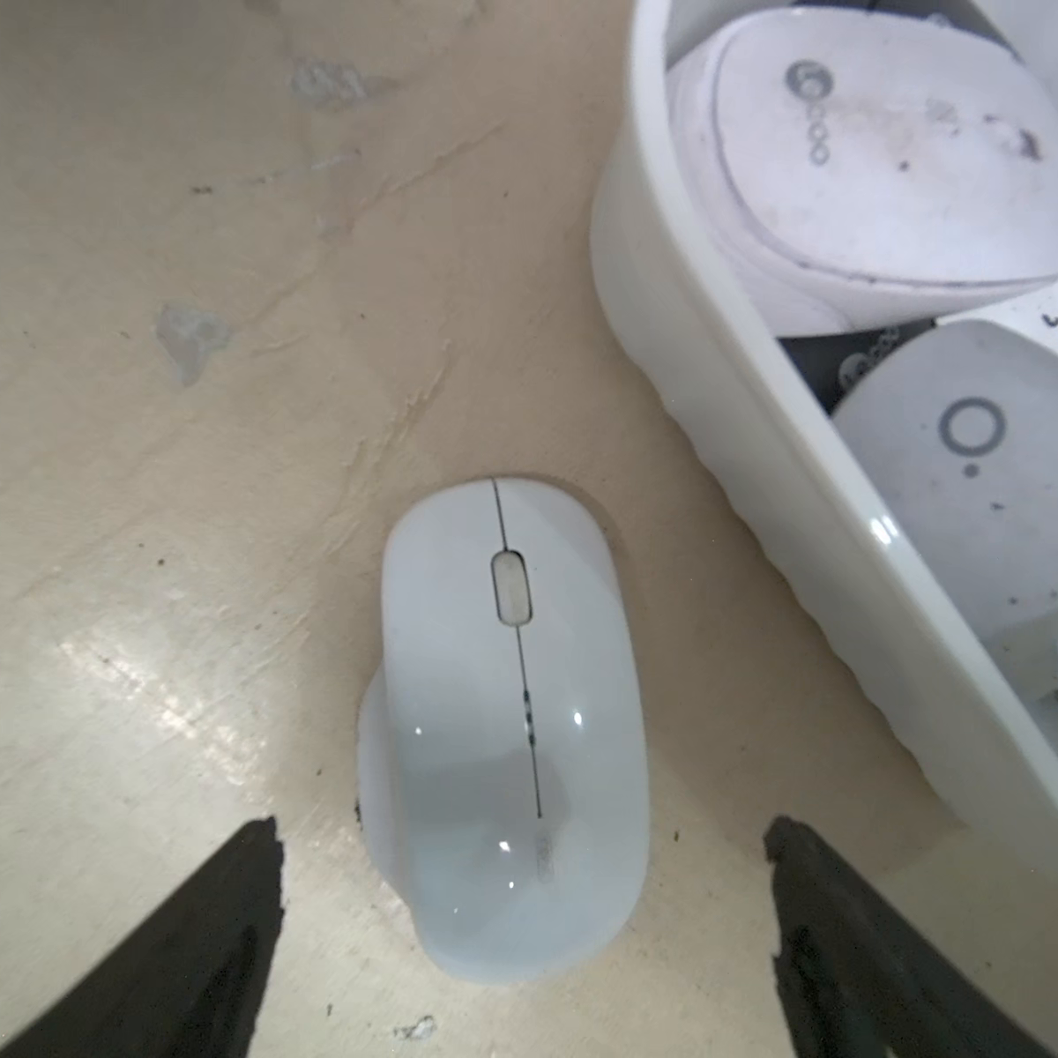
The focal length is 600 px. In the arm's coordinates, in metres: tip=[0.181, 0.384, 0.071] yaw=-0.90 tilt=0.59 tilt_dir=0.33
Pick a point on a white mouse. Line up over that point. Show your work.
White mouse: pixel (504, 765)
Going straight down, the gripper lands at: (499, 797)
Gap right in the picture: about 0.001 m
Gap up in the picture: about 0.006 m
Picture right, in the arm's axes = (cos(yaw), sin(yaw)) = (cos(-0.90), sin(-0.90)) = (0.622, -0.783)
Picture up, in the arm's axes = (-sin(yaw), cos(yaw)) = (0.783, 0.622)
Move = gap right * picture right + gap up * picture up = 0.001 * (0.622, -0.783) + 0.006 * (0.783, 0.622) = (0.005, 0.003) m
Goal = tip + move = (0.181, 0.384) + (0.005, 0.003) = (0.186, 0.387) m
Distance to move = sqrt(0.005^2 + 0.003^2) = 0.006 m
Lined up to begin with (within 0.02 m)? 0.006 < 0.02, so yes
